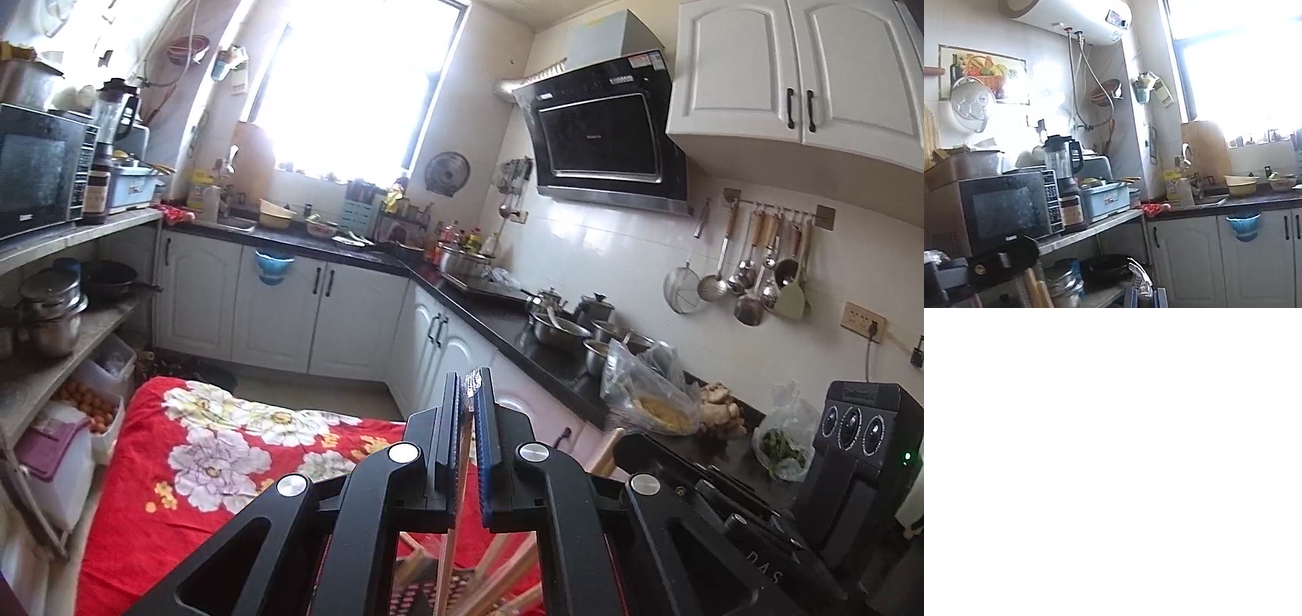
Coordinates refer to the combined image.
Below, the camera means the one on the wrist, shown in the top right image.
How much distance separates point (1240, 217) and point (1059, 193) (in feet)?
3.038

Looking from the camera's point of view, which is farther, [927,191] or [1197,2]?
[1197,2]

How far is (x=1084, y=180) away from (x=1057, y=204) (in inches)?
17.46

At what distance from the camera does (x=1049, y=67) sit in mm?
1947

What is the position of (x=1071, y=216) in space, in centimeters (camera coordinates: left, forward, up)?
(18.1, 135.2, -26.7)

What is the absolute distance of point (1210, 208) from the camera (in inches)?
64.03

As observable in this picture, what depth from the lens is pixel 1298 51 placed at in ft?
6.246

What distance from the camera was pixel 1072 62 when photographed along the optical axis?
1947 millimetres

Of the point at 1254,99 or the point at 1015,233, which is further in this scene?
the point at 1254,99

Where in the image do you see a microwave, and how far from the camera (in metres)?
(1004, 207), 1.058 metres

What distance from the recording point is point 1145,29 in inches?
96.96

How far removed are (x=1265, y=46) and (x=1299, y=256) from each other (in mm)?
1502

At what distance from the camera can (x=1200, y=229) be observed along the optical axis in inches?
65.17

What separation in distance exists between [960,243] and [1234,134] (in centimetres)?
189.6

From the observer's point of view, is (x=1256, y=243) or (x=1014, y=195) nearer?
(x=1014, y=195)

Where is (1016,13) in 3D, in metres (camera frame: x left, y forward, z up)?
(0.539, 1.581, 0.798)

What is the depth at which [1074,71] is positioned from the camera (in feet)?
6.541

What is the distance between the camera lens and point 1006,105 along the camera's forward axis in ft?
5.288
